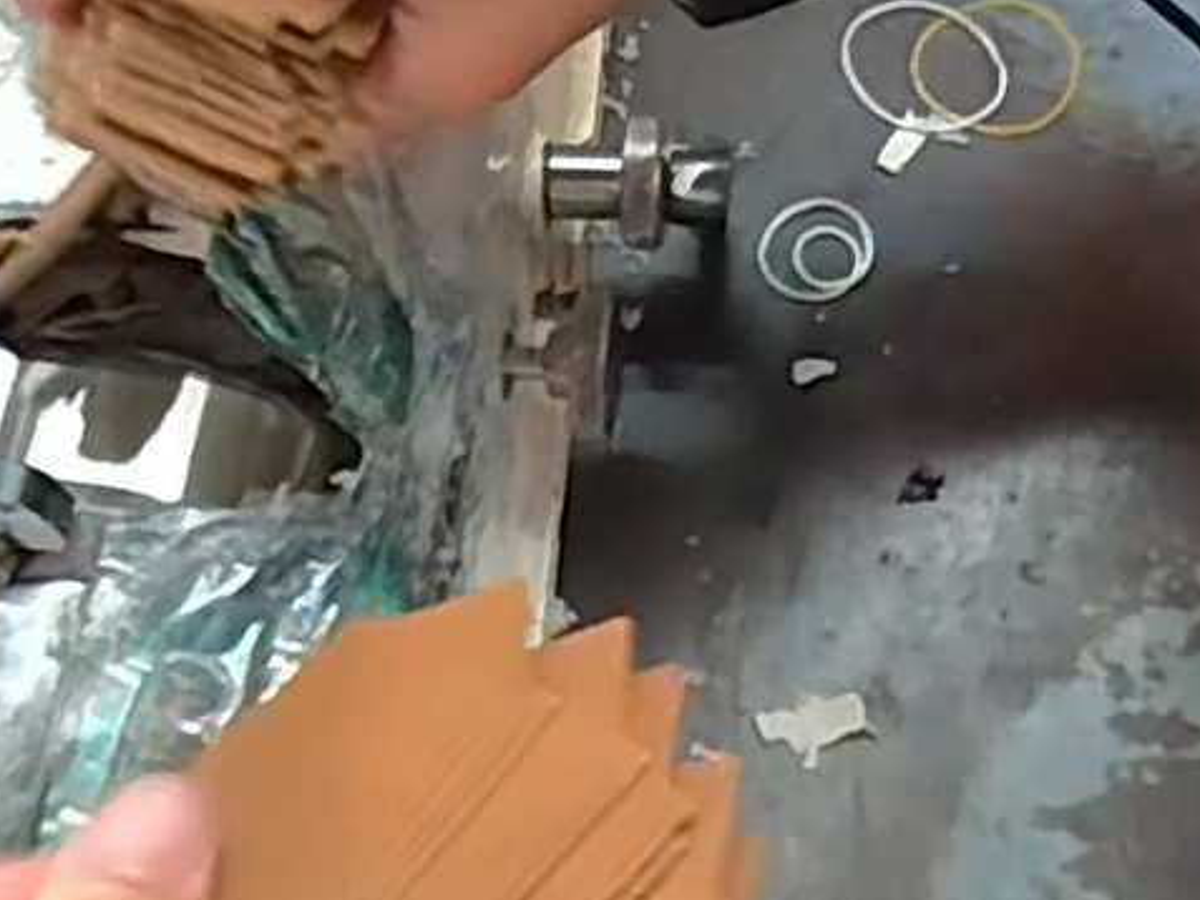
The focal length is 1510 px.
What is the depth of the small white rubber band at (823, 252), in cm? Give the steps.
Opposite edges: (754, 252), (877, 252)
True span ≈ 3.6 cm
Span in pixels = 877 - 754 = 123 px
Distance from the camera = focal length × true span / span in pixels = 1510 × 3.6 / 123 = 44.2 cm
